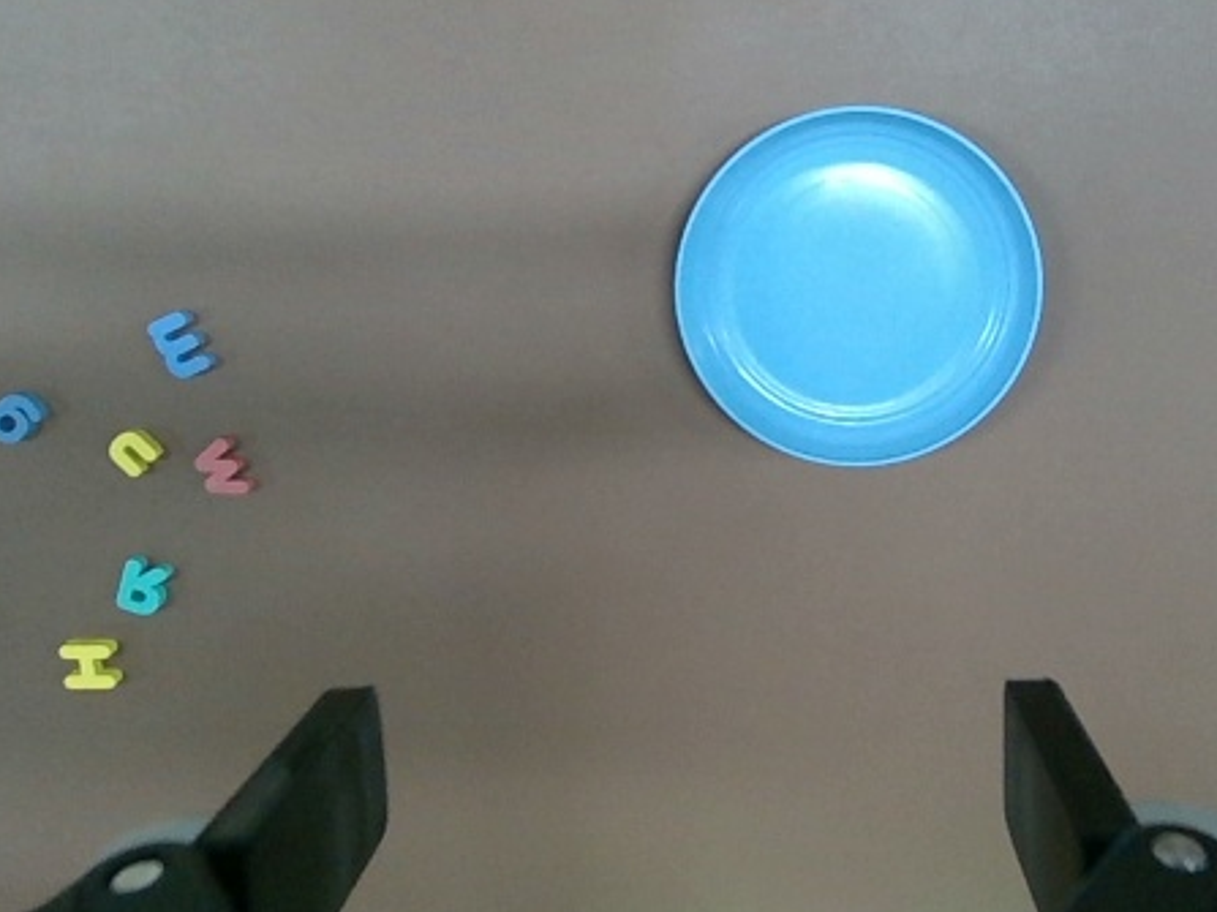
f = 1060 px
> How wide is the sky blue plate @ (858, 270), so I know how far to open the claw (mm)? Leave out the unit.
197
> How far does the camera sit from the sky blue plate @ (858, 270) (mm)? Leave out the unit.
586
